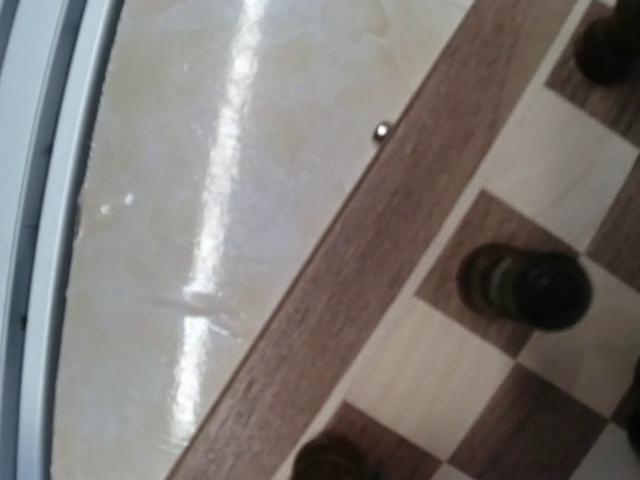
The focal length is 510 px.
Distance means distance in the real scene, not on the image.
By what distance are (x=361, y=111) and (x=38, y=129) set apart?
10.8 centimetres

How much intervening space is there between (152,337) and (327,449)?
68 mm

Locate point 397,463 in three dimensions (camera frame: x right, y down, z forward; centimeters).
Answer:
(2.0, 5.5, 11.9)

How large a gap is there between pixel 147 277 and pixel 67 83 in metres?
0.072

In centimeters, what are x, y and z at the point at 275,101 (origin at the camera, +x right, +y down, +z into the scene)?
(-1.2, -4.2, 15.0)

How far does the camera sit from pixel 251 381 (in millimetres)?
124

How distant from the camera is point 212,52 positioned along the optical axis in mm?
153

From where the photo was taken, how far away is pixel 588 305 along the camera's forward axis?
73mm

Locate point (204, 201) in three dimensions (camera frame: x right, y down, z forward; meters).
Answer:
(-0.033, -0.012, 0.152)

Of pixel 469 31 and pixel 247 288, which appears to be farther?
pixel 247 288

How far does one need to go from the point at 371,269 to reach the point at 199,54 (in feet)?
0.289

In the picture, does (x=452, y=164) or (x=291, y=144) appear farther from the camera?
(x=291, y=144)

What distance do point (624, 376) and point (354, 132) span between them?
0.099 metres

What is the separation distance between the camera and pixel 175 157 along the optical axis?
0.153 metres

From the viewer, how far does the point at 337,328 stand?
4.80 inches

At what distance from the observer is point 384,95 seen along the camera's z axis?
0.146 m

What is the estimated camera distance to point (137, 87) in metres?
0.155

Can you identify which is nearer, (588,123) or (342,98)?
(588,123)

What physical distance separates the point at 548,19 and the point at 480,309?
0.249ft

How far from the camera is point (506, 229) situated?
118mm

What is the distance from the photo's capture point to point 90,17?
15.8 cm
